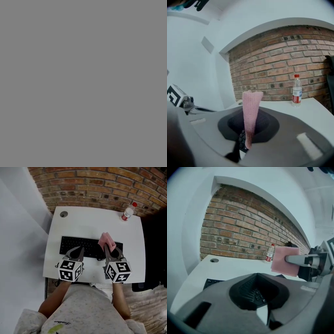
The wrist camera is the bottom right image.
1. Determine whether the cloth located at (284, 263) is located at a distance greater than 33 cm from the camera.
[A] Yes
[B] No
[B] No
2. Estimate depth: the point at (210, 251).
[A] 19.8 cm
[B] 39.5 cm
[B] 39.5 cm
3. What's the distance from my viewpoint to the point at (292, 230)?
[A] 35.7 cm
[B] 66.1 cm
[B] 66.1 cm
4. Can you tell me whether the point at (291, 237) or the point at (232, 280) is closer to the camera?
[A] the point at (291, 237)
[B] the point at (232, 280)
[B] the point at (232, 280)
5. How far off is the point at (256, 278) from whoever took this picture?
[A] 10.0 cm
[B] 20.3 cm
[A] 10.0 cm
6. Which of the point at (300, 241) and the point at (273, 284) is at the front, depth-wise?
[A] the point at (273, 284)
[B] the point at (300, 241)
[A] the point at (273, 284)
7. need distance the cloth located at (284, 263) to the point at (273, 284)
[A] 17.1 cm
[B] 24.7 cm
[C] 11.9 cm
[C] 11.9 cm
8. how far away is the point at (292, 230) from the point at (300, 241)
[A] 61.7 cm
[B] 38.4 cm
[A] 61.7 cm
